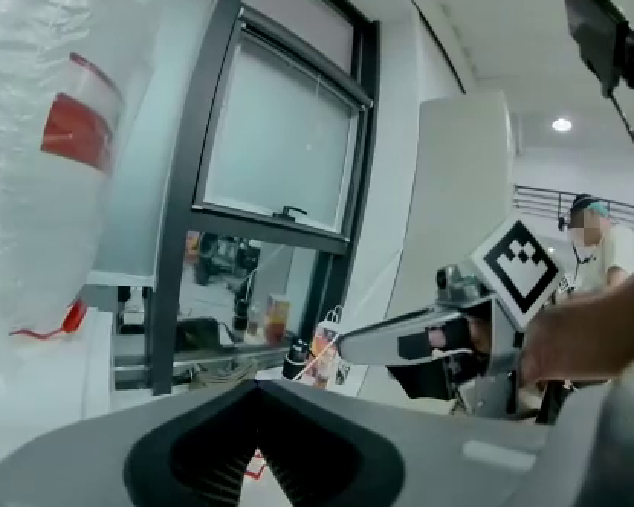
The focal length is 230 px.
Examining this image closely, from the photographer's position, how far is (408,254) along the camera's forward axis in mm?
1090

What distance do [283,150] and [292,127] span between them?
12.7 centimetres

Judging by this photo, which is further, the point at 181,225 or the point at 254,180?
the point at 254,180

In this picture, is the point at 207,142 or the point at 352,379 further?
the point at 352,379

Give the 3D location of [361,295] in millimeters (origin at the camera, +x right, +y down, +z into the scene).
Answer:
(238, 219, 1235)

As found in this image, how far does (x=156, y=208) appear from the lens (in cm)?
62.2

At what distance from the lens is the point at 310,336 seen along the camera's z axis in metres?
1.38

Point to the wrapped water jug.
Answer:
(12, 141)

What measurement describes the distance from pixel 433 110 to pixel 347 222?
71.4 centimetres

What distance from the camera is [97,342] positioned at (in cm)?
20.1

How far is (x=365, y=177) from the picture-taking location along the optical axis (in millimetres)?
1268

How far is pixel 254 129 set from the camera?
84.0 centimetres

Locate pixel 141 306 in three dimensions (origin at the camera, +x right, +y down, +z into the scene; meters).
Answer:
(-0.660, 0.199, 0.696)

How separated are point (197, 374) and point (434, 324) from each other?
755 mm

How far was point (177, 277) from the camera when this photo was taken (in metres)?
0.64

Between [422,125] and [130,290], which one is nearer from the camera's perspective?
[130,290]

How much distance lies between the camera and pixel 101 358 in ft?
0.60

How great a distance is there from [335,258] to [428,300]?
1.769 ft
